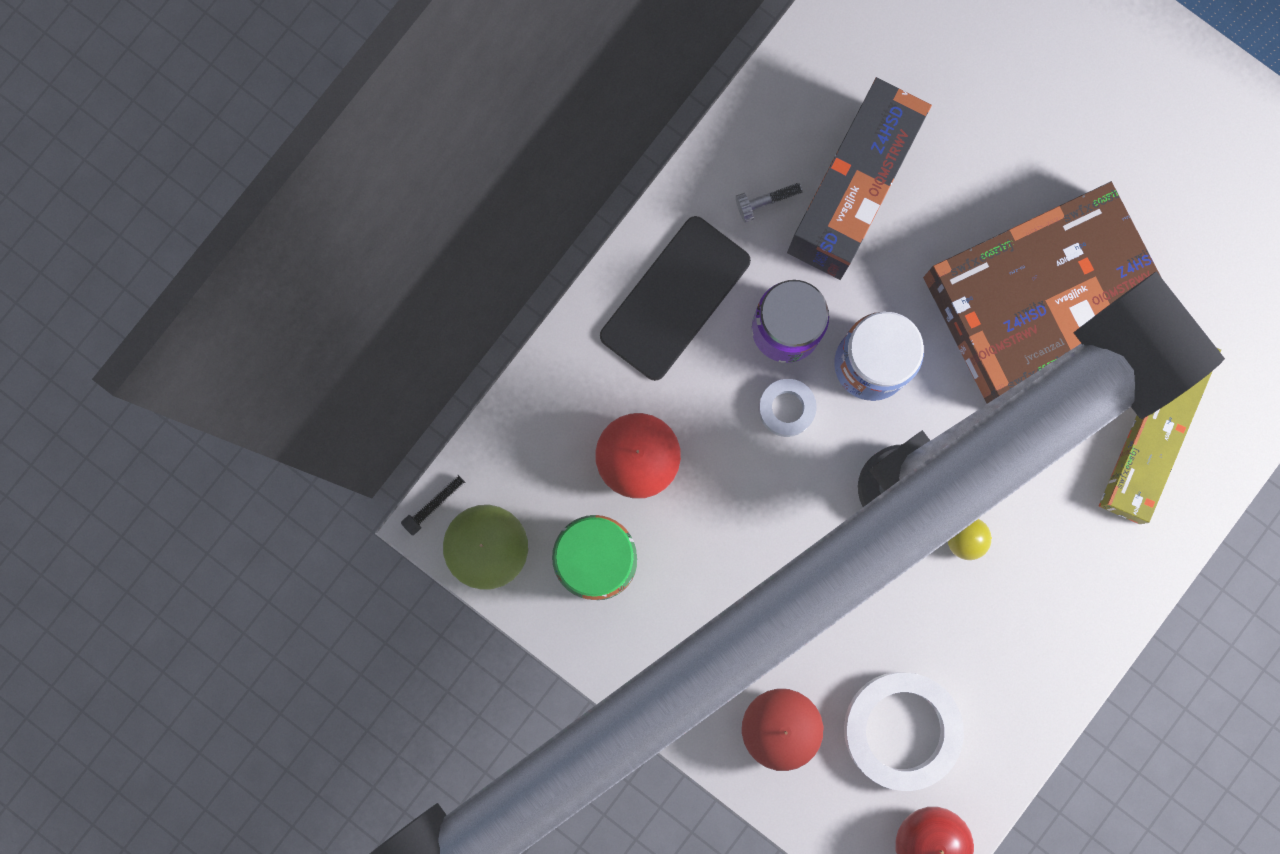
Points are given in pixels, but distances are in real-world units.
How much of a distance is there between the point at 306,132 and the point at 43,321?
53.44 inches

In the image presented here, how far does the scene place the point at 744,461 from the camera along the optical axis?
170.2cm

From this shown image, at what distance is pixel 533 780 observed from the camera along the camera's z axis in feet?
3.55

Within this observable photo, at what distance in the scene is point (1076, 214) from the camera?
5.465 ft

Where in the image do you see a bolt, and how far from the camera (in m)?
(424,513), 1.682 m

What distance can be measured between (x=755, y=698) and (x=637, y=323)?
387 mm

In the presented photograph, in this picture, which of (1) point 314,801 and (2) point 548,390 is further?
(1) point 314,801

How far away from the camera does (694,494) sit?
169.9cm

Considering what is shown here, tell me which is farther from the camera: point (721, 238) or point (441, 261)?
point (441, 261)

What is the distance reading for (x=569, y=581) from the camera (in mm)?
1544

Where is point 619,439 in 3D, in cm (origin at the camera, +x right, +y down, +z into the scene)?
(-2.0, 1.2, 163.2)

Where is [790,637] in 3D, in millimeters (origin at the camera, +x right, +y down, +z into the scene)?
(94, 131, 1066)

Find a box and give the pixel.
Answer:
(1038, 286)

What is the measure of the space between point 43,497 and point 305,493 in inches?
14.81

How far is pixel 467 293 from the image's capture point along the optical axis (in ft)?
6.85

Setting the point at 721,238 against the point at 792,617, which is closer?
the point at 792,617

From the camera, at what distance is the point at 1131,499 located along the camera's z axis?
166.2 centimetres

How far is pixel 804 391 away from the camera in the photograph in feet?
5.54

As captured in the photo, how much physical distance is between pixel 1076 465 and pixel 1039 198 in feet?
0.89
